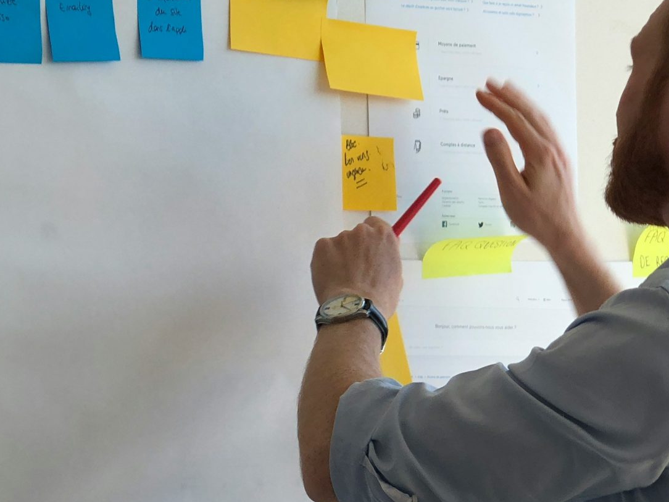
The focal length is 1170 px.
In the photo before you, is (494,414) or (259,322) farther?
(259,322)

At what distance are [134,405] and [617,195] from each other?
0.60 meters

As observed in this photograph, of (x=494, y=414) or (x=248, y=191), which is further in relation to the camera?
(x=248, y=191)

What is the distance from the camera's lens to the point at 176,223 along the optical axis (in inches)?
55.0

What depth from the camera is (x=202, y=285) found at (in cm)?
141

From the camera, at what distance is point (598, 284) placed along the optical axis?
5.05 ft

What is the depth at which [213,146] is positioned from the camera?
1.43m

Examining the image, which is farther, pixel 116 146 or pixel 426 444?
pixel 116 146

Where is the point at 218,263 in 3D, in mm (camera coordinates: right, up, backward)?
(-141, -16, -1422)

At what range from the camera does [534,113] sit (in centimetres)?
157

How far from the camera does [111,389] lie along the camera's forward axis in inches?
52.8

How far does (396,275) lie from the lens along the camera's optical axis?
140cm

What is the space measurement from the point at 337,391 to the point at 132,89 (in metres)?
0.44

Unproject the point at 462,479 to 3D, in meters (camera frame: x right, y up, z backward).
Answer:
(0.12, -0.21, -1.08)

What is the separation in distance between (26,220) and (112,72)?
20 cm

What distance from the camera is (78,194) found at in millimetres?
1340

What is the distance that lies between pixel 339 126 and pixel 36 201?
0.41 meters

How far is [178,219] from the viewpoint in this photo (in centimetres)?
140

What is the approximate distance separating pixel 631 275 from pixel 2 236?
3.00ft

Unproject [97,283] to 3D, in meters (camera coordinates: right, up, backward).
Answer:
(-0.27, -0.04, -1.35)

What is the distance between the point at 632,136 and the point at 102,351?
2.08 feet

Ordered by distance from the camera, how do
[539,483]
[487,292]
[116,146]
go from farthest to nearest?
[487,292] → [116,146] → [539,483]

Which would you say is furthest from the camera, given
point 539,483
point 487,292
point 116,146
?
point 487,292
